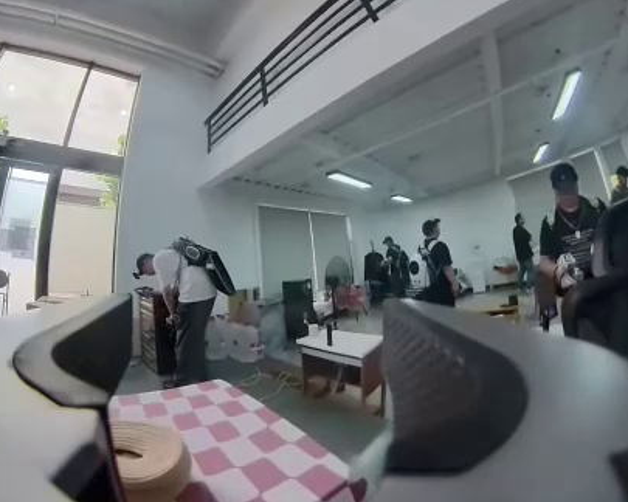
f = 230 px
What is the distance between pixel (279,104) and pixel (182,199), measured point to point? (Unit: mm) approx. 2090 millimetres
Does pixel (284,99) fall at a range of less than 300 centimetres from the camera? yes
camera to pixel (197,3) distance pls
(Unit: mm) approx. 2316 millimetres
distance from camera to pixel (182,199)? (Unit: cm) approx. 302.1 centimetres
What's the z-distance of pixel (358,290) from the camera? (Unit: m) approx. 5.348 metres
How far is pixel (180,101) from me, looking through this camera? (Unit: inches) approx. 115.8 inches
